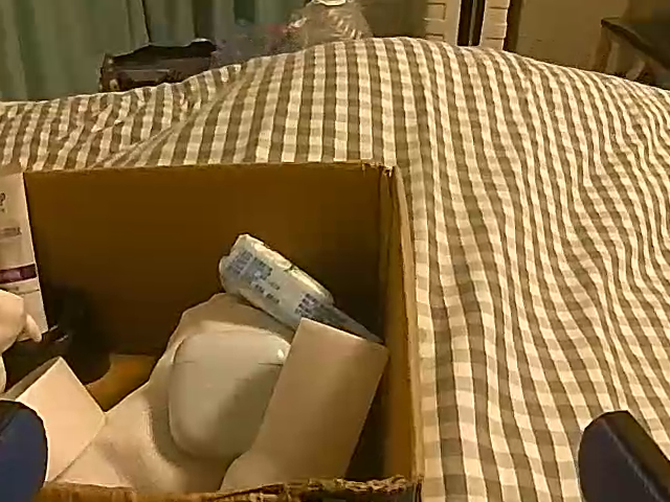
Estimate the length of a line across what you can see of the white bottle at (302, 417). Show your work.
Real span ≈ 3.2 cm
Edges: (269, 401), (356, 445)
Apparent span = √((356 − 269)² + (445 − 401)²) = 97 px
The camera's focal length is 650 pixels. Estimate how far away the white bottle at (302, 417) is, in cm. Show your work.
Depth = focal length × real span / apparent span = 650 × 3.2 / 97 = 21.4 cm
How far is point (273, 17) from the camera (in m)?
2.408
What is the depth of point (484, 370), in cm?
33.3
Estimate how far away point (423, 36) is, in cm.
202.0
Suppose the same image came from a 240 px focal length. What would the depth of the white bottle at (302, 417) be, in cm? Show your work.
Depth = focal length × real span / apparent span = 240 × 3.2 / 97 = 7.9 cm
